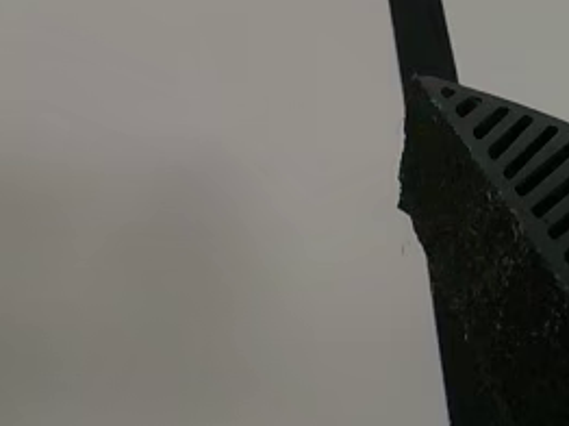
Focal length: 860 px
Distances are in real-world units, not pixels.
point-to-point distance point <16, 120>–point <137, 340>: 111 mm
line length point <220, 422> to point <387, 405>: 56 mm
point <107, 11> / point <57, 192> distance: 101 mm
estimated depth of point <224, 42>: 381 mm
point <107, 11> z-depth: 384 mm
depth to point <57, 192>: 330 mm
